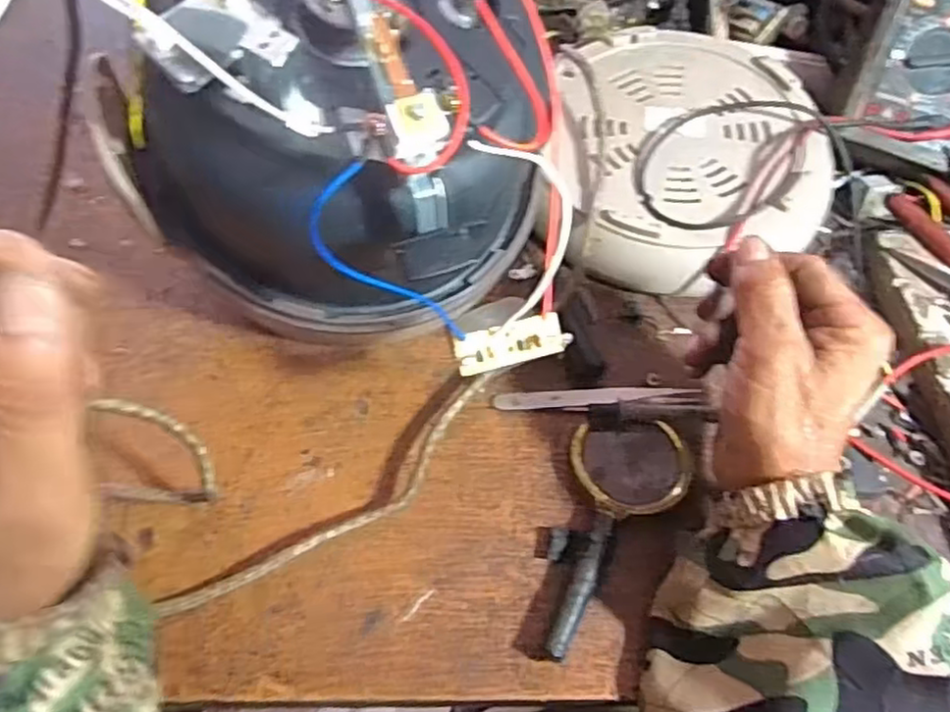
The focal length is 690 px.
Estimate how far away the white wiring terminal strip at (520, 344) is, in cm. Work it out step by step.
Opposite edges: (458, 369), (570, 335)
Actual size: about 5.4 cm
Size in the image = sqrt((570 - 458)^2 + (369 - 335)^2) = 117 px
Distance = focal length * actual size / size in the image = 690 * 5.4 / 117 = 31.8 cm
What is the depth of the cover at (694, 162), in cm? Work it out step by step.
Opposite edges: (553, 158), (835, 158)
Actual size: about 19.3 cm
Size in the image = 835 - 553 = 282 px
Distance = focal length * actual size / size in the image = 690 * 19.3 / 282 = 47.2 cm
